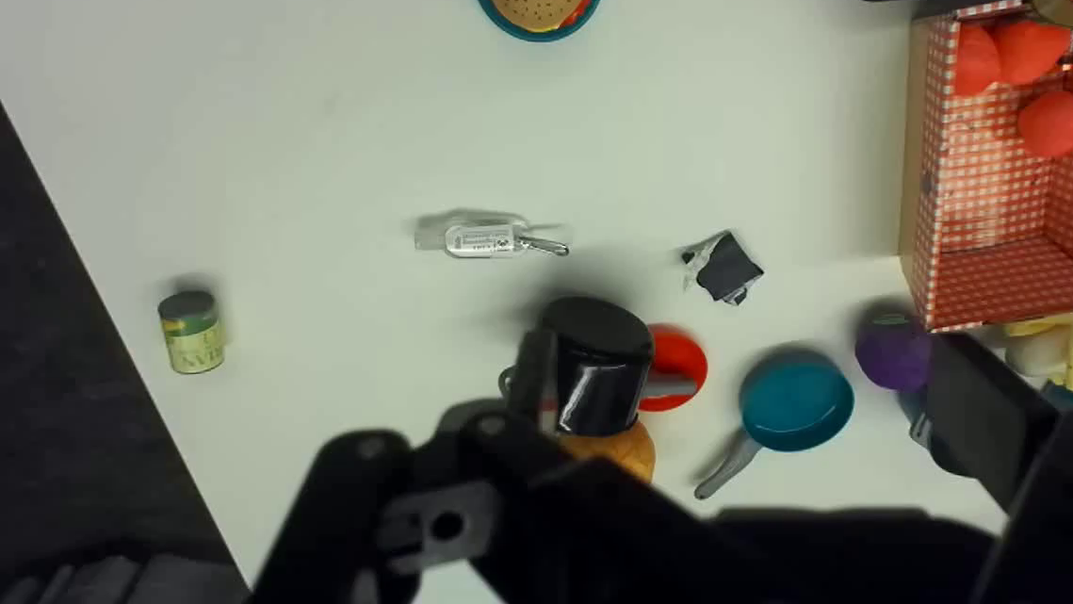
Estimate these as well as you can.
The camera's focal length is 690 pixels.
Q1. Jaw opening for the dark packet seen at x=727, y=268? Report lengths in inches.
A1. 2.2 inches

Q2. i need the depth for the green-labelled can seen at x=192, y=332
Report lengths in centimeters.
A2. 59.3 centimeters

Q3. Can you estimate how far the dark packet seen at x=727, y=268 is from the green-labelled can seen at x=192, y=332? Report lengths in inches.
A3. 18.7 inches

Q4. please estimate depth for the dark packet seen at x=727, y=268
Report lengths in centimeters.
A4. 65.1 centimeters

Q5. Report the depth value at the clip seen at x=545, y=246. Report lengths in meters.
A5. 0.630 meters

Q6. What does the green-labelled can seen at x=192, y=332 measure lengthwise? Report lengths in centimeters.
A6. 7.8 centimeters

